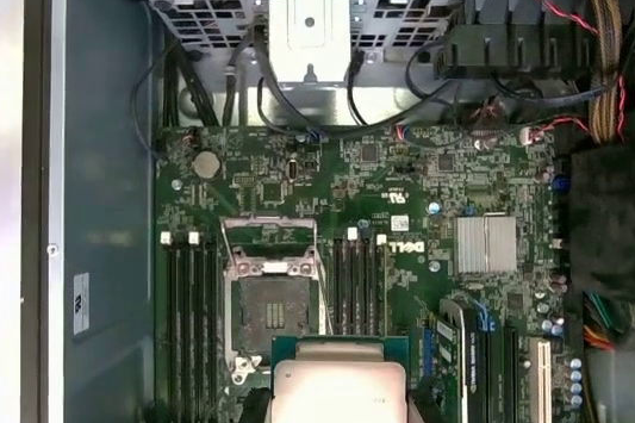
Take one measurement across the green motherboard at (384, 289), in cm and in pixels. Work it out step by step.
Real span ≈ 30.8 cm
Edge pixels: (155, 289), (565, 289)
Apparent span = 565 − 155 = 410 px
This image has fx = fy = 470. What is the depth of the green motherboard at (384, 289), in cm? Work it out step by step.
Distance = focal length × real span / apparent span = 470 × 30.8 / 410 = 35.3 cm
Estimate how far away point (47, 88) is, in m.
0.209
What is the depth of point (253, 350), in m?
0.354
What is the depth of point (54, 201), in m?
0.208
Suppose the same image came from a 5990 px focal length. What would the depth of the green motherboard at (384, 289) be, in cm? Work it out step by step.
Distance = focal length × real span / apparent span = 5990 × 30.8 / 410 = 450.0 cm
